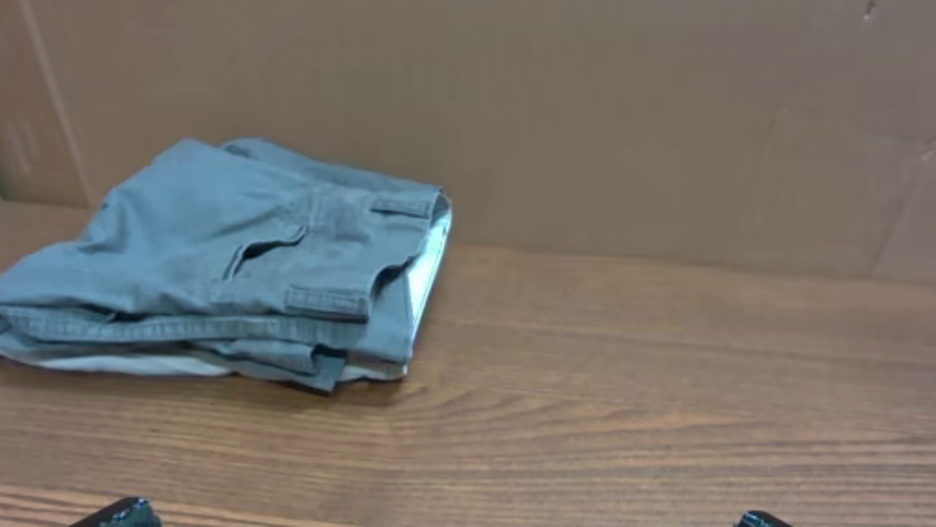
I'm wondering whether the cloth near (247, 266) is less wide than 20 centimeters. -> no
